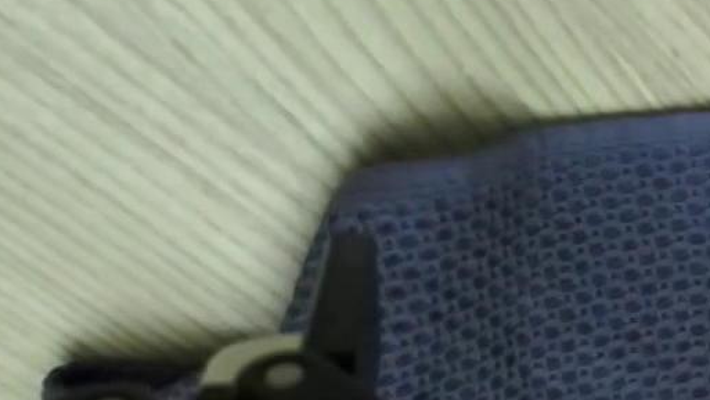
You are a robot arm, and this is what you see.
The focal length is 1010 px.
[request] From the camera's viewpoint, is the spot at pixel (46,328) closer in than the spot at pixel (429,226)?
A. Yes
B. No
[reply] B
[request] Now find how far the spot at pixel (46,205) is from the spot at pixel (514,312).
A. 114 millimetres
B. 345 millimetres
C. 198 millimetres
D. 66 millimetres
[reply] A
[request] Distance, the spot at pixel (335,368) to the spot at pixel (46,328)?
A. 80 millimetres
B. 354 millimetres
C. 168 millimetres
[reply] C
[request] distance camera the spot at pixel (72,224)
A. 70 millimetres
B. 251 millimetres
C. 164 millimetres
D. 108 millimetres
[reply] B
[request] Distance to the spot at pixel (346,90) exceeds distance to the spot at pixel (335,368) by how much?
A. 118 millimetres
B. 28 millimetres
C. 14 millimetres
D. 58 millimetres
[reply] A
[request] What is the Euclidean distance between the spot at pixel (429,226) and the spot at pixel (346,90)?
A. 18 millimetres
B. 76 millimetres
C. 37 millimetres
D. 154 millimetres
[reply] C
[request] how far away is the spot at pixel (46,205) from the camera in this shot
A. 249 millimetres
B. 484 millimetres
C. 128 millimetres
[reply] A
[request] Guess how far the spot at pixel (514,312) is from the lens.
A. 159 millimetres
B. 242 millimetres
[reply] B
